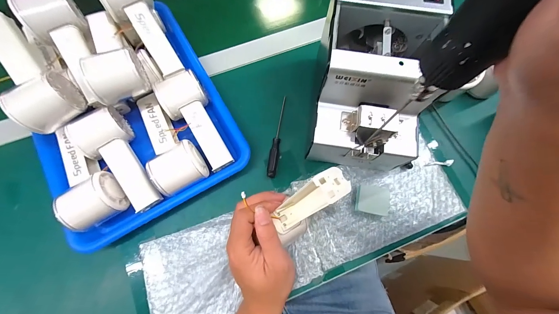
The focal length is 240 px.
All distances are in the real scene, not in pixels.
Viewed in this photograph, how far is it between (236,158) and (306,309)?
0.999 ft

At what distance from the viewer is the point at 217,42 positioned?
1.889ft

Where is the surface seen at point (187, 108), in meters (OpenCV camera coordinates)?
(-0.128, -0.067, 0.336)

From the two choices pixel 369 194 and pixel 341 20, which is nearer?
pixel 341 20

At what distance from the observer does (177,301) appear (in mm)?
306

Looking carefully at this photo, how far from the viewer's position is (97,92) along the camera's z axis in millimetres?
285

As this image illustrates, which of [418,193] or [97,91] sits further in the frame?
[418,193]

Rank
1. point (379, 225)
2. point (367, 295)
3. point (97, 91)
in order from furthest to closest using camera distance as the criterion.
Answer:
point (367, 295), point (379, 225), point (97, 91)

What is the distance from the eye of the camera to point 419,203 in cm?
34.1

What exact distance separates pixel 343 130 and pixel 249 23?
453mm

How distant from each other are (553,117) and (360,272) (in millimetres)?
435

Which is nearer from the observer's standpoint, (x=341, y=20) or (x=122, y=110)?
(x=341, y=20)

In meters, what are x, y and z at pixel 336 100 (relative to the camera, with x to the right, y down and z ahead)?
(0.071, -0.070, 0.299)

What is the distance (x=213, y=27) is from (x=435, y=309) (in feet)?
2.830

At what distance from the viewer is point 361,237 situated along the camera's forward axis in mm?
325

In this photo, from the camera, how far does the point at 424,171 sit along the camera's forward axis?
0.357 m

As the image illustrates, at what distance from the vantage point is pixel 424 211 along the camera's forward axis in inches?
13.27

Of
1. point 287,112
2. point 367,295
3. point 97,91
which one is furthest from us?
point 367,295

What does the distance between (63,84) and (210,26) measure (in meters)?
0.351

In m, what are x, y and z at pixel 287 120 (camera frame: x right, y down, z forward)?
(0.012, -0.058, 0.382)

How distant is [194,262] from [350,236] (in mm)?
210

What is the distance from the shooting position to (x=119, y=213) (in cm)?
31.1

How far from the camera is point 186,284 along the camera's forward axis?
1.019 feet
